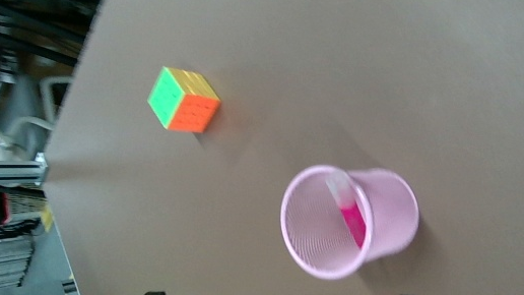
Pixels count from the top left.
**Question:** Find the true width of the coloured cube. In centimeters, please. Number only.
**Answer:** 8.6

**Question:** The pink marker @ (352, 222) is how far from the light pink cup @ (396, 216), in centimeters? Number only.
**Answer:** 3.7

